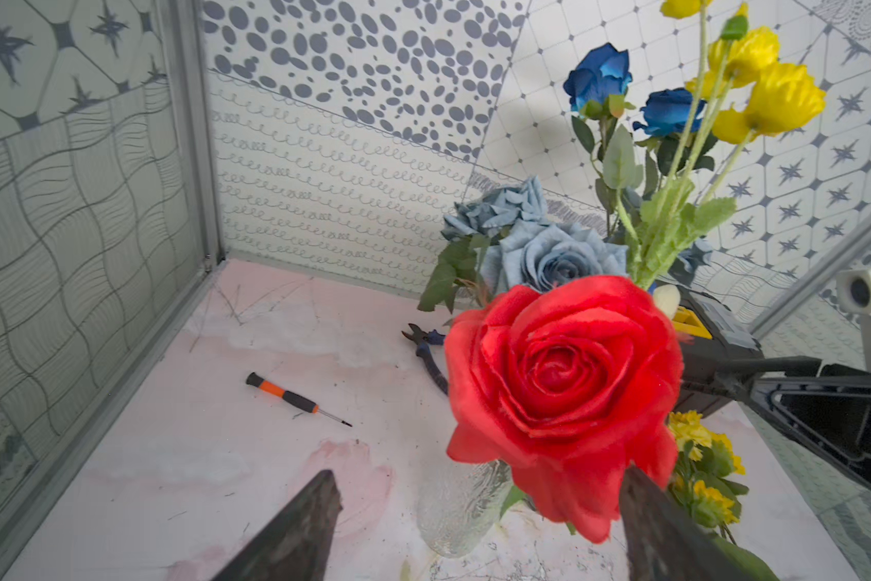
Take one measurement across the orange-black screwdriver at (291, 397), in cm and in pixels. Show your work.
True size ~ 14.4 cm
Endpoints: (247, 376), (351, 426)
Size in the image = sqrt((351 - 247)**2 + (426 - 376)**2) = 115 px
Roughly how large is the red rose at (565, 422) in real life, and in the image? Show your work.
True size ~ 7.8 cm
Endpoints: (562, 286), (568, 521)
Size in the image = sqrt((568 - 562)**2 + (521 - 286)**2) = 235 px
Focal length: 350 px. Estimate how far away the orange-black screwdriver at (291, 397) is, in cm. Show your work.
Depth = focal length * true size / size in the image = 350 * 14.4 / 115 = 43.8 cm
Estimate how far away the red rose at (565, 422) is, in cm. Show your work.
Depth = focal length * true size / size in the image = 350 * 7.8 / 235 = 11.6 cm
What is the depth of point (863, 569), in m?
0.63
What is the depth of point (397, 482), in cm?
43.2
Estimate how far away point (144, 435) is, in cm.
37.4
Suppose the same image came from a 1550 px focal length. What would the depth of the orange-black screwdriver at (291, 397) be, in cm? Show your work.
Depth = focal length * true size / size in the image = 1550 * 14.4 / 115 = 194.1 cm
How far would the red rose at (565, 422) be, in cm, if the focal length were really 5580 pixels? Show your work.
Depth = focal length * true size / size in the image = 5580 * 7.8 / 235 = 185.2 cm
